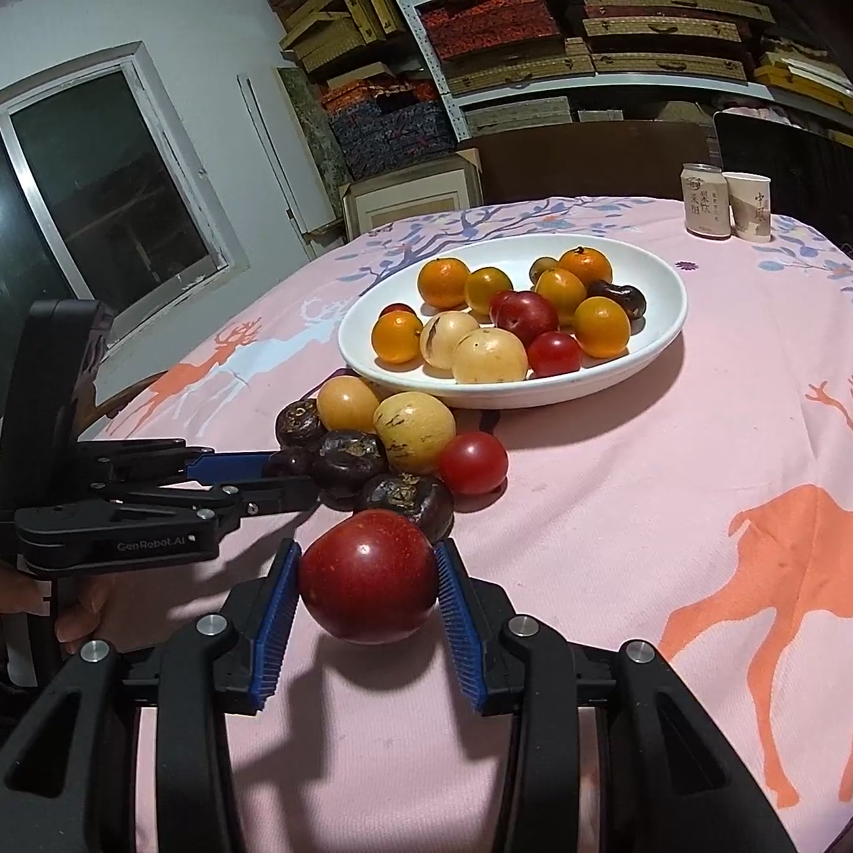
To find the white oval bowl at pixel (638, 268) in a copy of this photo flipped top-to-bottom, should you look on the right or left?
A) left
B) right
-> B
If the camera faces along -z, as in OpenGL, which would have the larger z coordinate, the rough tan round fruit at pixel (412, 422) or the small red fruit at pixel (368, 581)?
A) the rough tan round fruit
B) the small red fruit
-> B
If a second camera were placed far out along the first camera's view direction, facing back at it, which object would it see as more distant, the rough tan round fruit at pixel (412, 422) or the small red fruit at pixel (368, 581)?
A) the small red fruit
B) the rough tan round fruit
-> A
